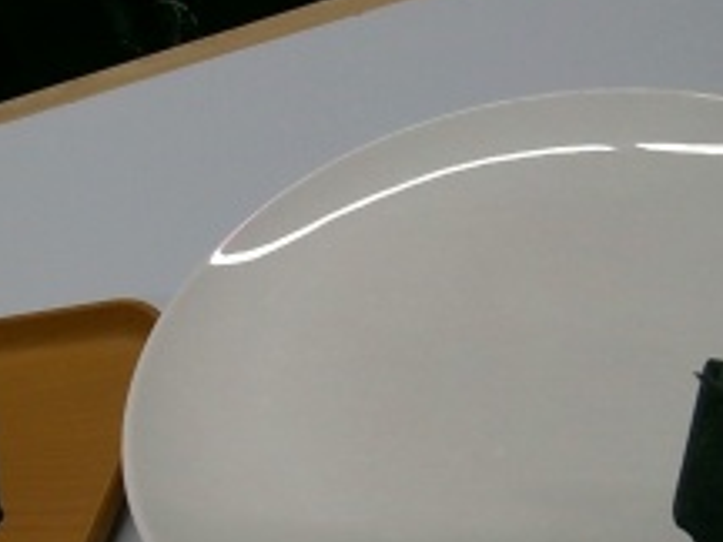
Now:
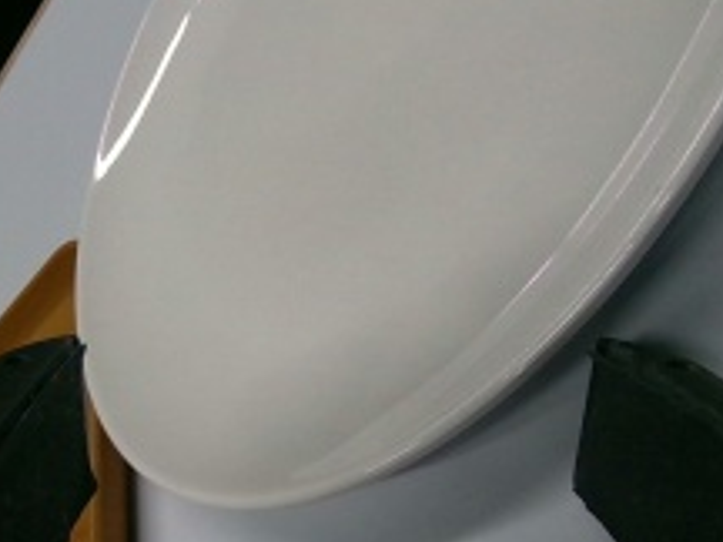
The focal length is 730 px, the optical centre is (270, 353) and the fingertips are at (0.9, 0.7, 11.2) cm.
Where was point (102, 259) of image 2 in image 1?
[184, 328]
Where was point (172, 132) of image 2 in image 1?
[305, 269]
